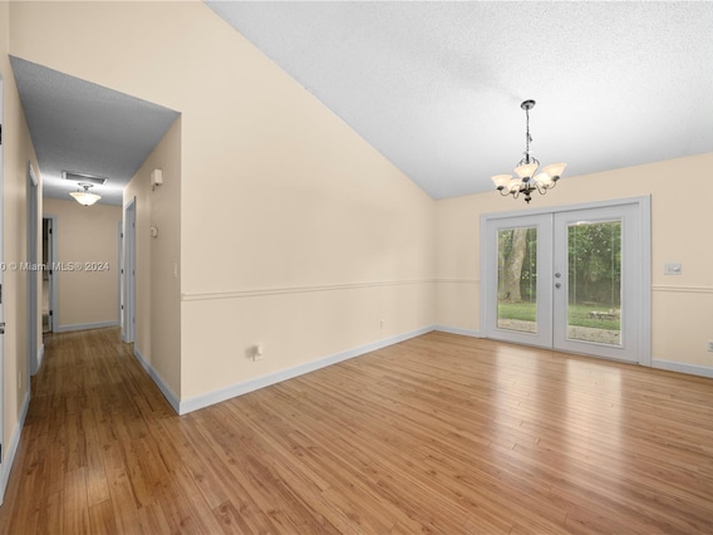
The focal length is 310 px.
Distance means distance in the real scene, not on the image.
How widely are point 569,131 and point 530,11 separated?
5.40 ft

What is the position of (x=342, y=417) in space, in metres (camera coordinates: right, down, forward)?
(-0.12, 1.25, 2.58)

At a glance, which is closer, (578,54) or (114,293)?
(578,54)

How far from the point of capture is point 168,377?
2875mm

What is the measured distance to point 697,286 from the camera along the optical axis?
3.63 meters

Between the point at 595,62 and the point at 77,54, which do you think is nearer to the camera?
the point at 77,54

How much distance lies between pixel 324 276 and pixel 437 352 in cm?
201

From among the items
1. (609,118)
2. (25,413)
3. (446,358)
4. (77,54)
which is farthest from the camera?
(446,358)

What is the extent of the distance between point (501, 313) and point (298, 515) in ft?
15.0

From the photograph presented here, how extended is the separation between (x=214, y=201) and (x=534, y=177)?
119 inches

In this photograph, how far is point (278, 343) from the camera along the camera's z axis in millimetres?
3334

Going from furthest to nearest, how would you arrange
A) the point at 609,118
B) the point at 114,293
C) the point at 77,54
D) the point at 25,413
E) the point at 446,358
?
the point at 114,293 → the point at 446,358 → the point at 609,118 → the point at 25,413 → the point at 77,54

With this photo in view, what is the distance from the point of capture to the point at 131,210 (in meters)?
4.35

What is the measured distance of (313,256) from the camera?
12.2ft

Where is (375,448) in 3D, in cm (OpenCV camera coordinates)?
(13, 125, 214)

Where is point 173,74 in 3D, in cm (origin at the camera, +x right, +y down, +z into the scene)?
(-153, -161, 256)

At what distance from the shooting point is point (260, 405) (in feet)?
9.14

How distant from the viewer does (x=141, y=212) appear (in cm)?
380

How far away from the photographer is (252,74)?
309 centimetres

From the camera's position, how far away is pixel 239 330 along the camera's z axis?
3007 millimetres

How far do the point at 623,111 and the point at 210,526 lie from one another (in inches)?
185

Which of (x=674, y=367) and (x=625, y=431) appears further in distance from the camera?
(x=674, y=367)

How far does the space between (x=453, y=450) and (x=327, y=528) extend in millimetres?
1026
